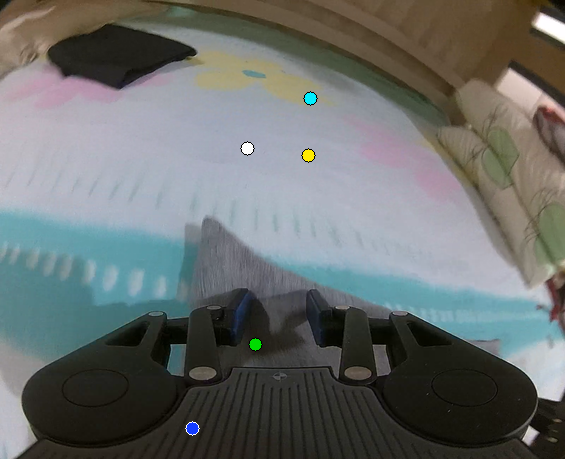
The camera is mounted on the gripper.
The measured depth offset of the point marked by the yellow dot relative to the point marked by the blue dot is 269 mm.
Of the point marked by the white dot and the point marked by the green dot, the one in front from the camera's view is the point marked by the green dot.
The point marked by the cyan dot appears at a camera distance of 436 mm.
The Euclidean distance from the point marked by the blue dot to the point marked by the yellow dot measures 305 mm.
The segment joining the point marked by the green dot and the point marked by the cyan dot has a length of 435 mm.
